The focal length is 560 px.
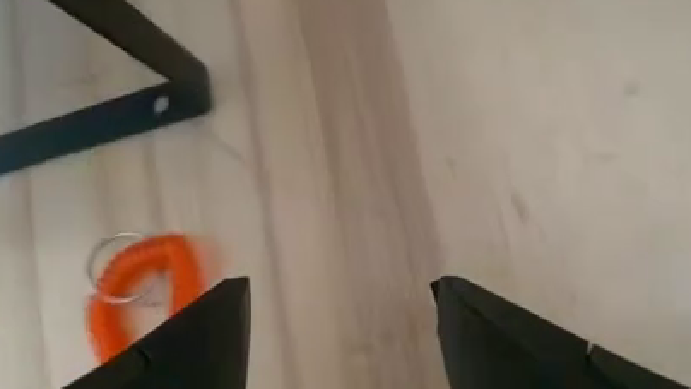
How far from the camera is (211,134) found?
0.614ft

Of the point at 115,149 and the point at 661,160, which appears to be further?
the point at 115,149

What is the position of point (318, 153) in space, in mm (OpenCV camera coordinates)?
(-9, -13, 176)

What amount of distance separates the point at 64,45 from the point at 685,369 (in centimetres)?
23.0

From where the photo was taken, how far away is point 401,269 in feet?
0.538

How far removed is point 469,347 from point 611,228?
0.263ft

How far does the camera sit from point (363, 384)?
6.35 inches

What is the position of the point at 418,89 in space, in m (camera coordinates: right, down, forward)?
(0.022, -0.032, 0.172)

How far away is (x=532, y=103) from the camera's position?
163 millimetres

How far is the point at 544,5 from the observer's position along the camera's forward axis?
16.6cm

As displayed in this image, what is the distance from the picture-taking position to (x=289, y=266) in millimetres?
173

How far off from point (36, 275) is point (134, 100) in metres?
0.075

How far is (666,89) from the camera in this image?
15.5 cm

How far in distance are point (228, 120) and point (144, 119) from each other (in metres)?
0.033

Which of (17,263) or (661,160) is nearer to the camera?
(661,160)

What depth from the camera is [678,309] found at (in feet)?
0.478

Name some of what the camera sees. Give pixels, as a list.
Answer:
- orange rubber band (137, 290)

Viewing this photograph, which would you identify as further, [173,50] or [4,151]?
[4,151]
